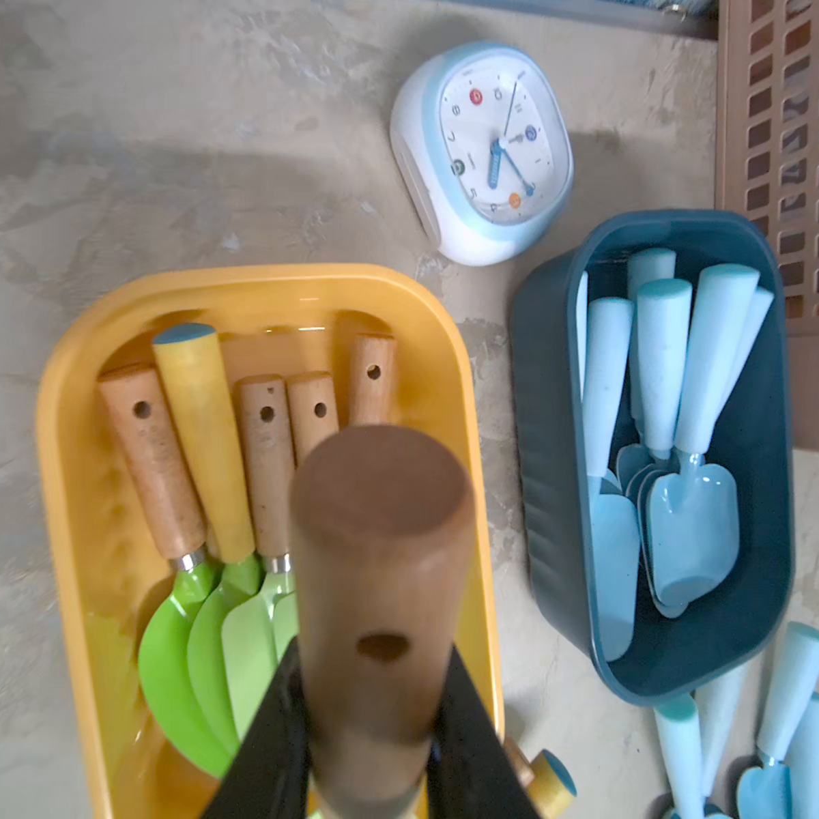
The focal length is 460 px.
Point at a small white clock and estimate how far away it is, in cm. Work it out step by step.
Location: (477, 132)
Endpoints: (406, 184), (562, 120)
Size in the image = √((562 - 406)² + (184 - 120)²) = 169 px
True size ≈ 9.0 cm
Depth = focal length × true size / size in the image = 460 × 9.0 / 169 = 24.5 cm
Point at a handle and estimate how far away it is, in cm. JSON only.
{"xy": [727, 282], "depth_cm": 24.4}
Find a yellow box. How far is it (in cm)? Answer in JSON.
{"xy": [286, 314], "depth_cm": 21.1}
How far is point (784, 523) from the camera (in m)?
0.29
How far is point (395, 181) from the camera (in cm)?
24.8
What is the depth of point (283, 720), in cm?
6.2
